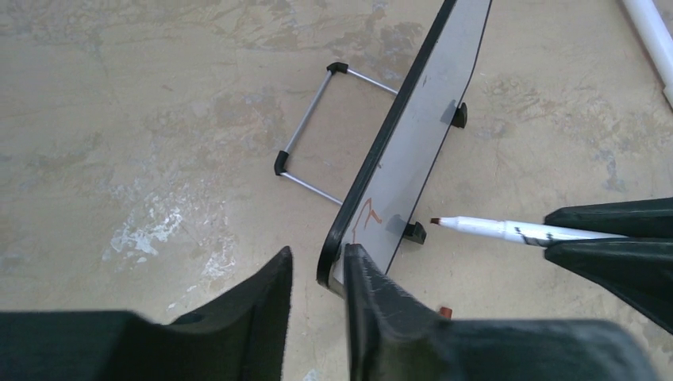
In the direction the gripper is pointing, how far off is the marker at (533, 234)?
0.006 m
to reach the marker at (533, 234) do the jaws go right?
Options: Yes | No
Yes
